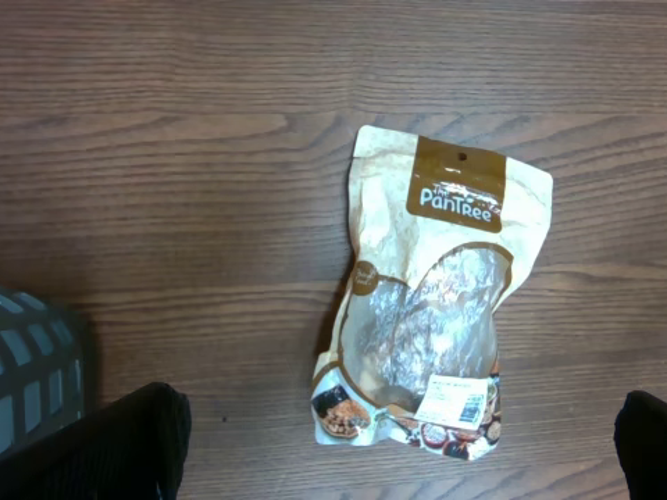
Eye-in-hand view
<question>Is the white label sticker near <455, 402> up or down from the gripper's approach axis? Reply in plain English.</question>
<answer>To aim directly at the white label sticker near <455, 402>, the end effector must shift, in its own frame, down.</answer>
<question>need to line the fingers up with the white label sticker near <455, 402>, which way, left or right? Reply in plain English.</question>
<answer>To bring the tool in line with the white label sticker near <455, 402>, nudge it right.</answer>
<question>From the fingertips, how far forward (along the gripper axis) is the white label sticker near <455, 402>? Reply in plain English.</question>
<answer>For the fingertips to be even with the white label sticker near <455, 402>, the arm must advance 6.4 inches.</answer>
